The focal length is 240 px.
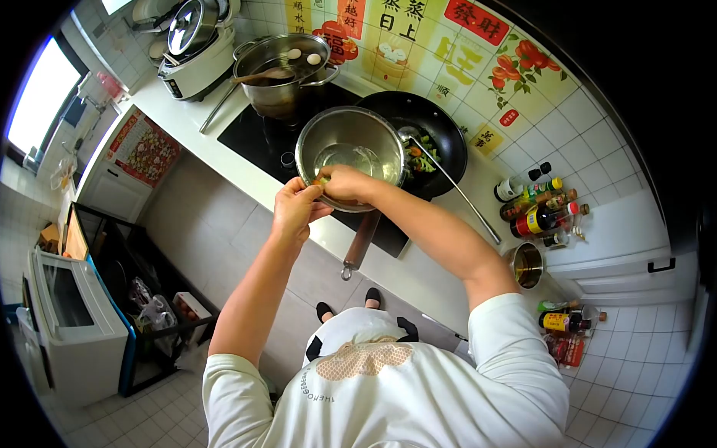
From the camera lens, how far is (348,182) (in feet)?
1.175

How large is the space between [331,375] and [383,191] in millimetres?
265

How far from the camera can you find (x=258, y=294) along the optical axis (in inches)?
11.30

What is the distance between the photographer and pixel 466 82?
0.502 metres

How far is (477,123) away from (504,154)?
0.370m

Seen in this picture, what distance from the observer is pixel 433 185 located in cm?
61.3

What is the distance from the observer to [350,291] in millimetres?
1282

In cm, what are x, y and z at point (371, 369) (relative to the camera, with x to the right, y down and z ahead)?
(1.7, 18.9, 26.5)

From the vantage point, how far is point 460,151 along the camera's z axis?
0.578 metres

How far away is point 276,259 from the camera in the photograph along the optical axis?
30.2 cm

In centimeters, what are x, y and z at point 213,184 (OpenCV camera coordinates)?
(-89.8, -25.2, 124.8)

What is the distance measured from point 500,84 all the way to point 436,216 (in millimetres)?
453

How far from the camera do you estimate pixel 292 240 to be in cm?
31.9

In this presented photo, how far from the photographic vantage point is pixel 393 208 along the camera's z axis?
1.106 feet

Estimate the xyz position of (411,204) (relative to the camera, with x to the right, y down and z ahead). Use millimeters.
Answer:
(73, -28, 321)

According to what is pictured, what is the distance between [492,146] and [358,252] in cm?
56.6

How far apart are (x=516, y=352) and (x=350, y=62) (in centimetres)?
86.8
